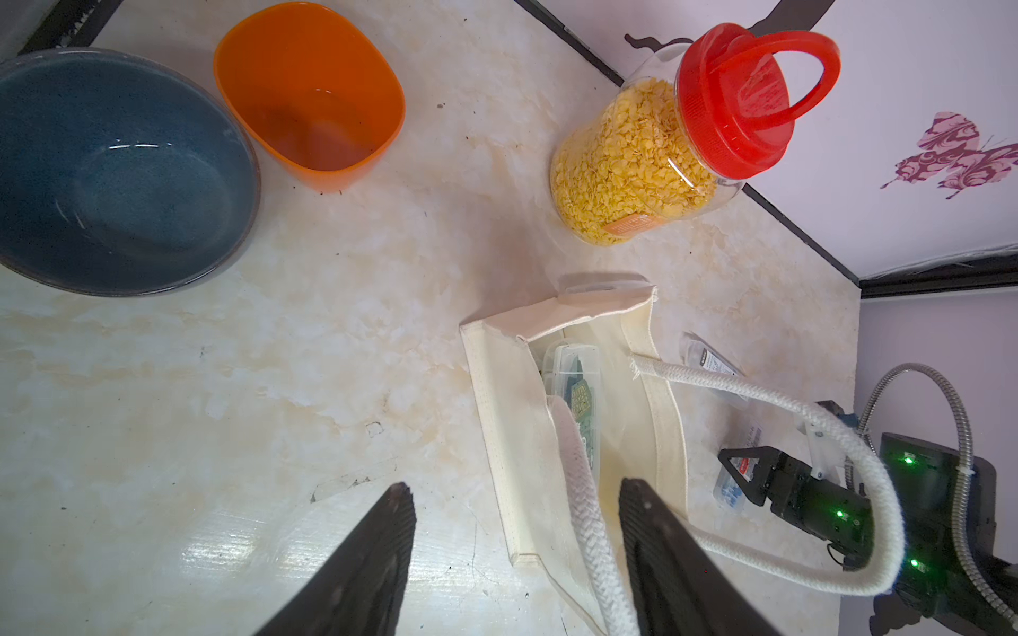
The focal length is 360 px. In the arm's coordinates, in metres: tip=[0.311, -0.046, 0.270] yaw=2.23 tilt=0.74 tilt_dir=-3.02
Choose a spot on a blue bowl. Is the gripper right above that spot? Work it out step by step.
Blue bowl: pixel (110, 176)
Where the gripper would land: (392, 405)
Gap right in the picture ≈ -0.202 m
Gap up in the picture ≈ 0.159 m
Picture right, in the arm's axes = (cos(yaw), sin(yaw)) = (cos(2.23), sin(2.23)) = (-0.612, 0.790)
Picture up, in the arm's axes = (-sin(yaw), cos(yaw)) = (-0.790, -0.612)
Move = gap right × picture right + gap up × picture up = -0.202 × (-0.612, 0.790) + 0.159 × (-0.790, -0.612) = (-0.002, -0.257) m
Target = tip + move = (0.311, -0.046) + (-0.002, -0.257) = (0.309, -0.303) m
Distance to move = √((-0.002)² + (-0.257)²) = 0.257 m
Lined up (within 0.02 m)? 0.257 ≥ 0.02, so no
